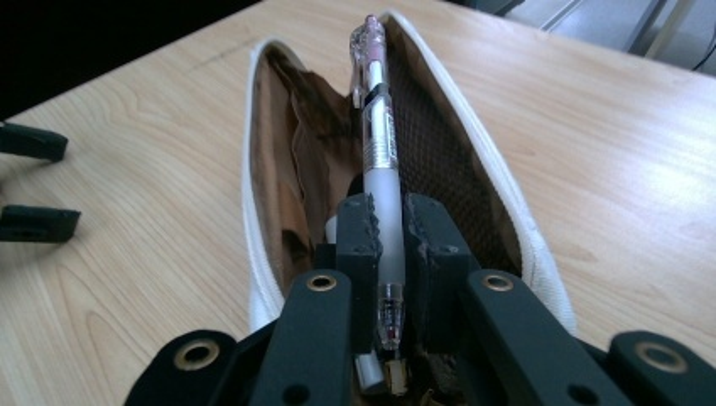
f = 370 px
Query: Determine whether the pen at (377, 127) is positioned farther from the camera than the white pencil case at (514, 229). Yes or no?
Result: Yes
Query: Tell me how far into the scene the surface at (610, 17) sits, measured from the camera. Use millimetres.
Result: ~1637 mm
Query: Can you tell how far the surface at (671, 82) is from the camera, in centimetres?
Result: ~32.1 cm
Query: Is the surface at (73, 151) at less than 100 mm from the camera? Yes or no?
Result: No
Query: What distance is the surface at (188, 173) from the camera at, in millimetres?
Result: ~287 mm
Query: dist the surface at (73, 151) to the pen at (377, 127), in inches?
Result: ~12.4 in
